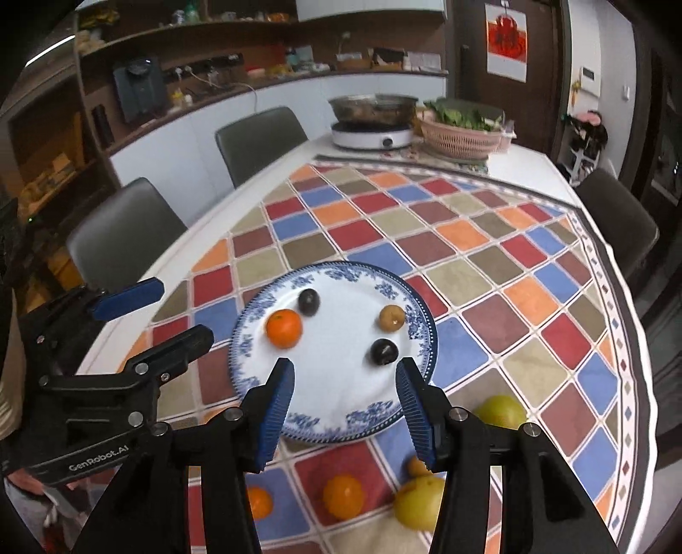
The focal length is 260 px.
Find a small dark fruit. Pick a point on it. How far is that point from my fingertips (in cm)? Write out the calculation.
Where the fingertips would meet: at (347, 366), depth ≈ 12.9 cm
Small dark fruit: at (309, 298), depth ≈ 28.9 cm
Ahead = object depth - fingertip depth = 28.9 - 12.9 = 16.0 cm
Right of the fingertips ≈ -4.1 cm
Down from the fingertips ≈ -3.1 cm
Straight-line distance = sqrt(ahead^2 + right^2 + down^2) = sqrt(16.0^2 + (-4.1)^2 + (-3.1)^2) = 16.8 cm
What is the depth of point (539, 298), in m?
0.285
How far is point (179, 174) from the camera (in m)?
0.825
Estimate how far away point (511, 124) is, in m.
0.622
